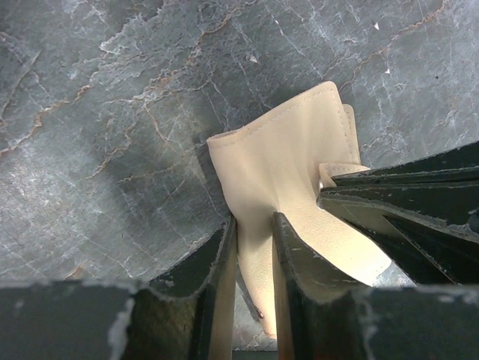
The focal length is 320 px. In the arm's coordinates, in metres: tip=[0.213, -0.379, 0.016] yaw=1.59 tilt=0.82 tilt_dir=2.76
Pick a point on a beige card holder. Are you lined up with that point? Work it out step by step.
Beige card holder: pixel (278, 157)
Where the gripper would land if lowered straight down: (248, 217)
Error right in the image ≈ 0.009 m
Error up in the image ≈ 0.029 m
Image right, in the arm's axes = (cos(yaw), sin(yaw)) = (cos(1.59), sin(1.59)) = (-0.019, 1.000)
Image up, in the arm's axes = (-sin(yaw), cos(yaw)) = (-1.000, -0.019)
Move = error right × image right + error up × image up = 0.009 × (-0.019, 1.000) + 0.029 × (-1.000, -0.019) = (-0.029, 0.008) m
Target = tip + move = (0.213, -0.379) + (-0.029, 0.008) = (0.184, -0.371) m
Length of the move = √((-0.029)² + 0.008²) = 0.030 m
Lined up (within 0.02 m)? 0.030 ≥ 0.02, so no
